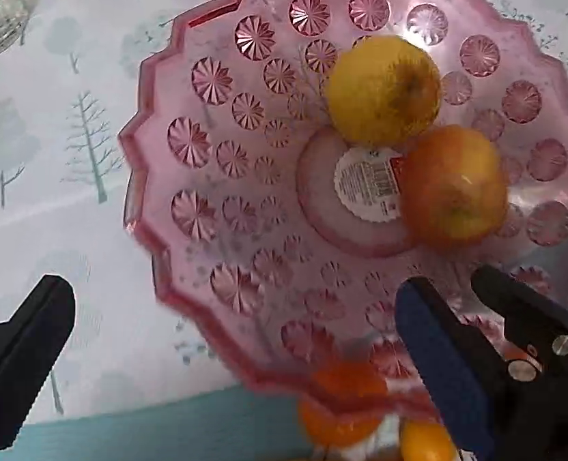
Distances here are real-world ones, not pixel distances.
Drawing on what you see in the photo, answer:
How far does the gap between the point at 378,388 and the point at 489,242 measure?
0.12 meters

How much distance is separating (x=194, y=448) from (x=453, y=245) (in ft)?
0.61

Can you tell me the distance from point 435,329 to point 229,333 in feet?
0.32

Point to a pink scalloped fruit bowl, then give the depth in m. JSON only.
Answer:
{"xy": [205, 140], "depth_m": 0.229}

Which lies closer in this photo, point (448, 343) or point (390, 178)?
point (448, 343)

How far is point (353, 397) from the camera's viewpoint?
0.16 meters

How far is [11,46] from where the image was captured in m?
0.29

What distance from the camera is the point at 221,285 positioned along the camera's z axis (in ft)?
0.63

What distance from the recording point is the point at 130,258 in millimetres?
246

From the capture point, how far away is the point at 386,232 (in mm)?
254

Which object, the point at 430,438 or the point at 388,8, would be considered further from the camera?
the point at 388,8

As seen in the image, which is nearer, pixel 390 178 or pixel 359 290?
pixel 359 290

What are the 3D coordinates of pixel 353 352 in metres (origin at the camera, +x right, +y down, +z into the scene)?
(0.034, 0.058, 0.192)

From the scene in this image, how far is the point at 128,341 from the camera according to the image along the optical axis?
23.1 centimetres

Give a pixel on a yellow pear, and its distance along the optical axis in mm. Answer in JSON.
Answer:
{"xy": [382, 98], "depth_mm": 208}

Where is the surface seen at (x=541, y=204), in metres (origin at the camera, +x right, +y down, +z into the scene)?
(0.159, -0.009, 0.223)

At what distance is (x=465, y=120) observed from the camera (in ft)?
0.87

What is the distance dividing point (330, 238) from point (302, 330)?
2.82 inches

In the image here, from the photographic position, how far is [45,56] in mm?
291

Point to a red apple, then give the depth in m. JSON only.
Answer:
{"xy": [452, 194], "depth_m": 0.207}
